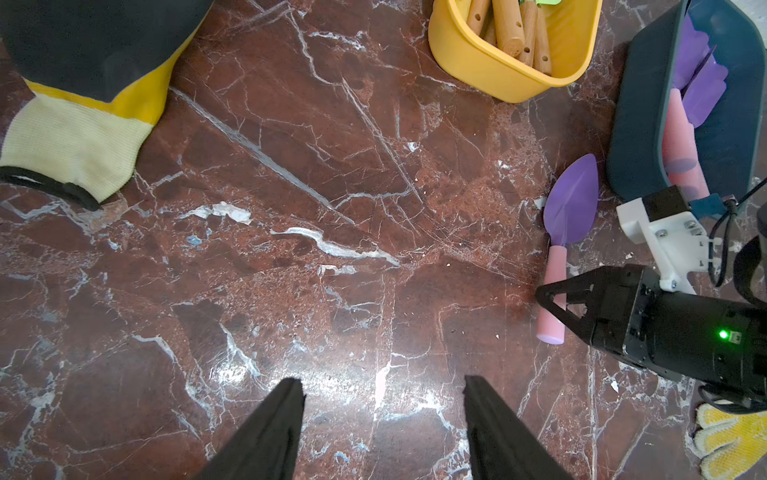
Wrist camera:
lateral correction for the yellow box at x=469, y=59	Right
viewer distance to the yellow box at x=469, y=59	0.253 metres
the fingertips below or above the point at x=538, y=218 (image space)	Below
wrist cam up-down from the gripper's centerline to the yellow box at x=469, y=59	Up: 0.115 metres
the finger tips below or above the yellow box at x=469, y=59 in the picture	Below
